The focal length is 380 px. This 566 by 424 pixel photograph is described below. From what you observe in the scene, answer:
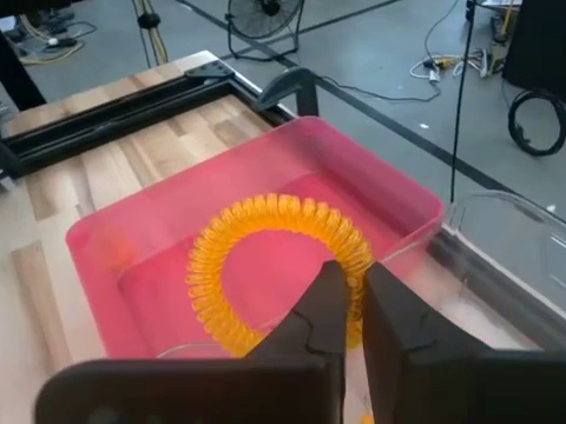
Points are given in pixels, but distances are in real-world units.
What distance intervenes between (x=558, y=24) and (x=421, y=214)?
6.510 feet

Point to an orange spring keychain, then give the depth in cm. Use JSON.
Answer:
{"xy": [277, 273], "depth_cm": 34.1}

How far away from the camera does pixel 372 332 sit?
8.0 centimetres

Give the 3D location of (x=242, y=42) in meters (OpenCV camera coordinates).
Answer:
(-0.287, -1.221, 2.783)

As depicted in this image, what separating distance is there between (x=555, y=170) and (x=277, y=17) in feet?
6.106

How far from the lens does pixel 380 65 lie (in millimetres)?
2378

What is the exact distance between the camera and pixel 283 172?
0.411 meters

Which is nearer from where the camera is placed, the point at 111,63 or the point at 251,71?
the point at 251,71

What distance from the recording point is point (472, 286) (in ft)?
0.991

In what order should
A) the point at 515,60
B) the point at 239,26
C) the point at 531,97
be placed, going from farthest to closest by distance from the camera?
the point at 239,26 > the point at 515,60 > the point at 531,97

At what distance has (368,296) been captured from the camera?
83 millimetres

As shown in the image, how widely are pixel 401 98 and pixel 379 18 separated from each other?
46.34 inches

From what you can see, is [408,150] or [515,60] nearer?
[408,150]

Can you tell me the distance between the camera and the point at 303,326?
6.7 cm

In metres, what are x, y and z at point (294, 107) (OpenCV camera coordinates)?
(0.017, -0.144, 0.527)

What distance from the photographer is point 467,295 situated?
0.300m

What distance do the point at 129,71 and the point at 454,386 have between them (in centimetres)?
297.8

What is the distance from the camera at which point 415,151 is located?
5.781ft
